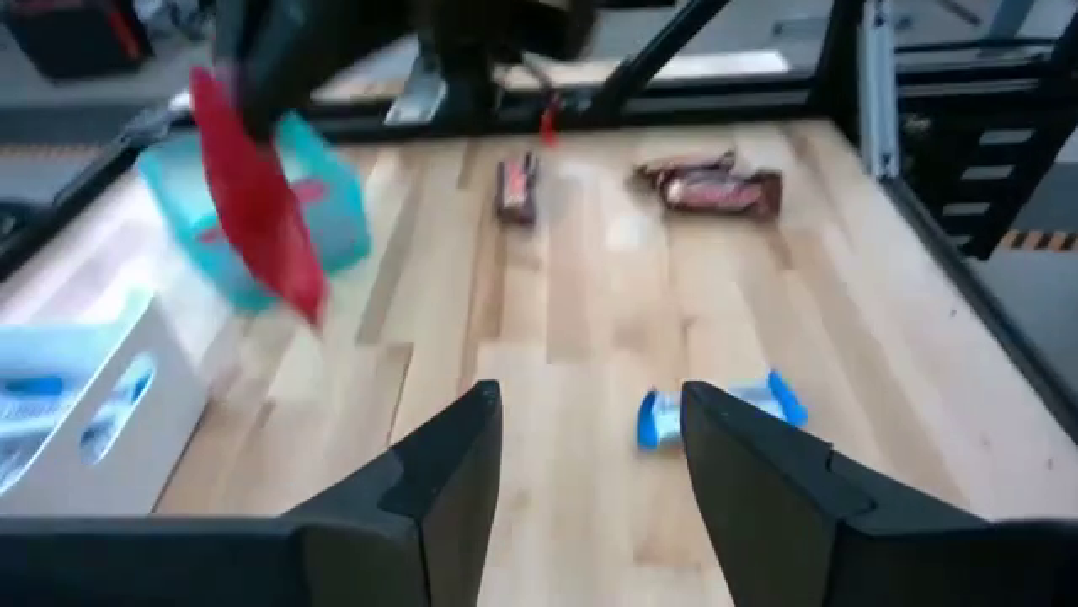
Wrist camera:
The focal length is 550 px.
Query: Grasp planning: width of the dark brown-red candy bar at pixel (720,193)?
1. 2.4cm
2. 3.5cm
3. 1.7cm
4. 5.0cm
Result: 2
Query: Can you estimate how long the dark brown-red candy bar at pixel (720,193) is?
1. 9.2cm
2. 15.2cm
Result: 1
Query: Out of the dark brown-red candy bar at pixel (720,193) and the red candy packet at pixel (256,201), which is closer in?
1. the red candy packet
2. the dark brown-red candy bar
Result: 1
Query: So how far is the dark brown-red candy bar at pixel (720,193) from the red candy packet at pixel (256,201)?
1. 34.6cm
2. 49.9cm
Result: 1
